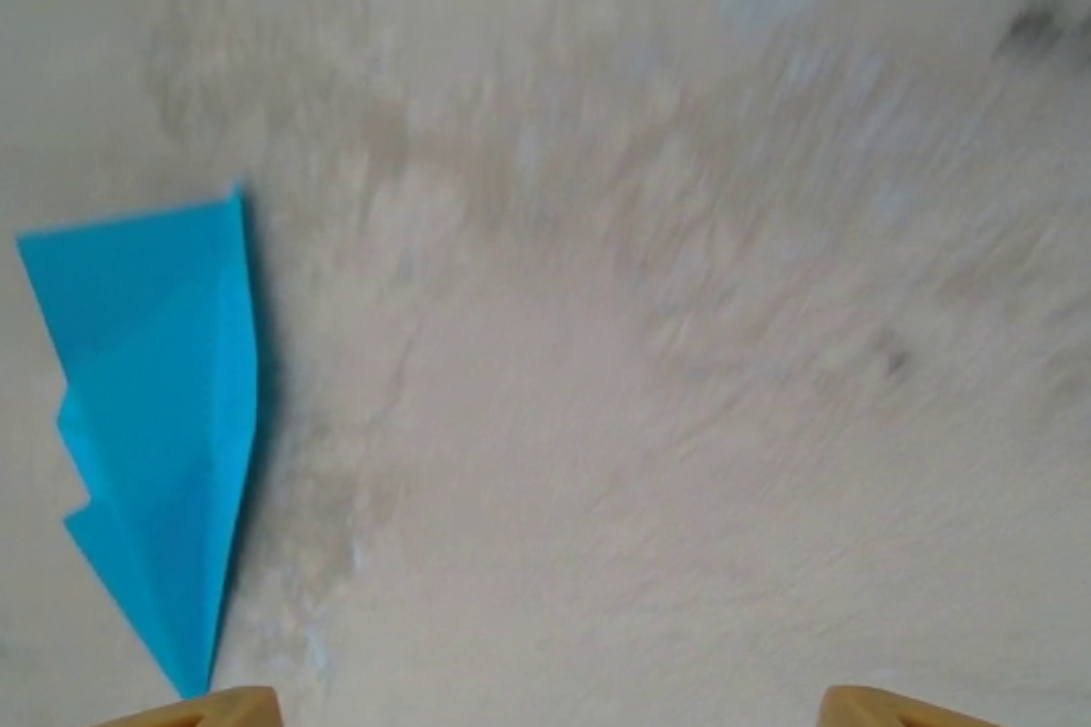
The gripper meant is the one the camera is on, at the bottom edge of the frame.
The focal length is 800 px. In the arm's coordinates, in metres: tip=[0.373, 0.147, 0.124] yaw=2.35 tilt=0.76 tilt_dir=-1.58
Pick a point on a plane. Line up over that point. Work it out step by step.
Plane: pixel (159, 440)
Spot straight below the gripper: (824, 595)
Gap right in the picture ~ -0.241 m
Gap up in the picture ~ 0.042 m
Picture right, in the arm's axes = (cos(yaw), sin(yaw)) = (cos(2.35), sin(2.35)) = (-0.703, 0.711)
Picture up, in the arm's axes = (-sin(yaw), cos(yaw)) = (-0.711, -0.703)
Move = gap right * picture right + gap up * picture up = -0.241 * (-0.703, 0.711) + 0.042 * (-0.711, -0.703) = (0.140, -0.201) m
Goal = tip + move = (0.373, 0.147) + (0.140, -0.201) = (0.513, -0.054) m
Length of the move = sqrt(0.140**2 + (-0.201)**2) = 0.245 m
Lined up to begin with (within 0.02 m)? 0.245 >= 0.02, so no
